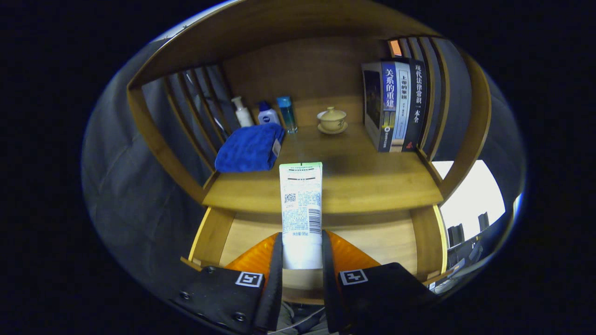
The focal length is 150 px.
### Find the white tube and give the pixel. Answer in JSON.
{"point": [301, 209]}

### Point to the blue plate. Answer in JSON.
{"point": null}

### How far is the surface at (407, 138) to the surface at (238, 254) (centimetres)? Answer in JSON.
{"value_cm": 56.5}

### is the surface at (342, 186) closer than 54 cm to the camera
Answer in JSON.
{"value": true}

### Estimate how far from the lens the open drawer at pixel (372, 239) is. (in centimetres) Answer in JSON.
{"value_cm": 30.7}

